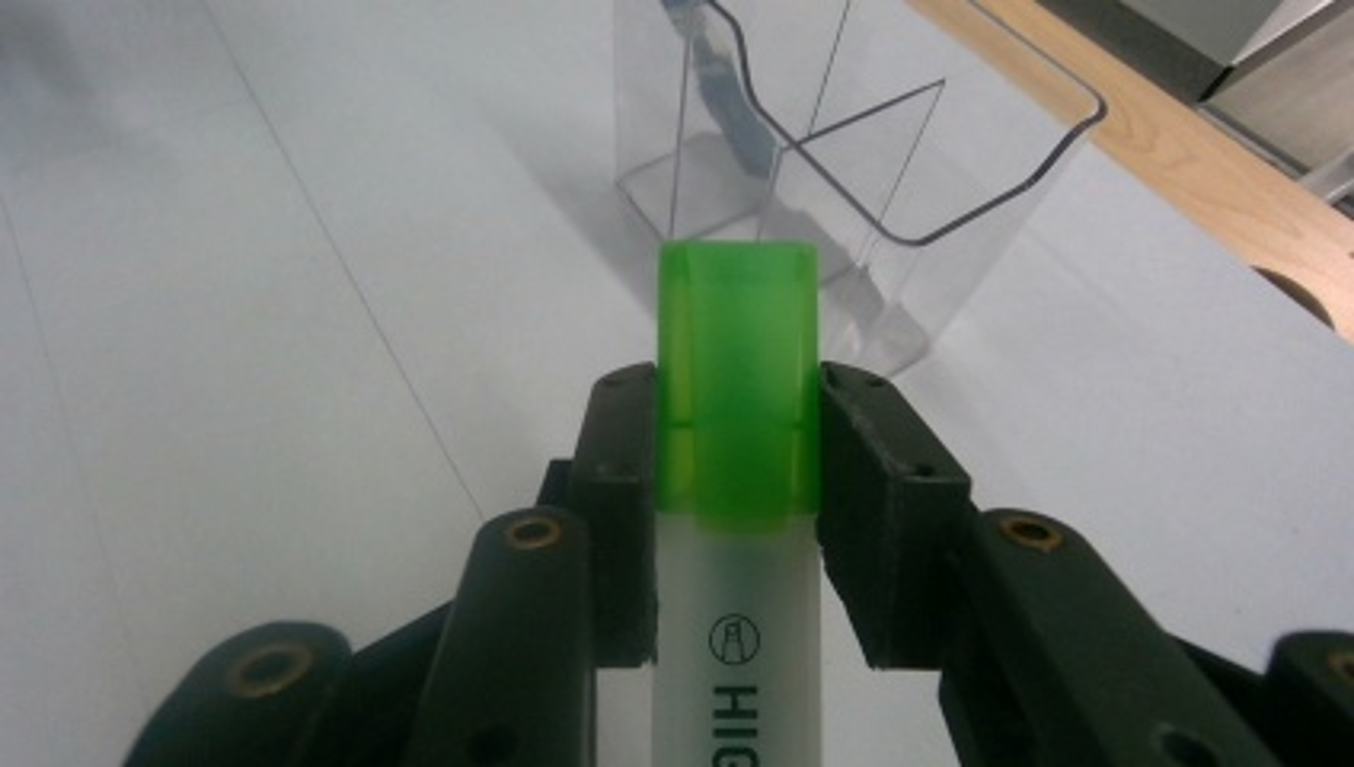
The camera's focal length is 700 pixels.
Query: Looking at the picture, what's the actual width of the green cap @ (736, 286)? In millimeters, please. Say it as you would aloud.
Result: twenty-one millimetres
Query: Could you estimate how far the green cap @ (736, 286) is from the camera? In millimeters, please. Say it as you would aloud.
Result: ninety-one millimetres
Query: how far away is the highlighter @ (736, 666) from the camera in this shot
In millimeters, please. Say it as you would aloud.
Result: eighty-seven millimetres
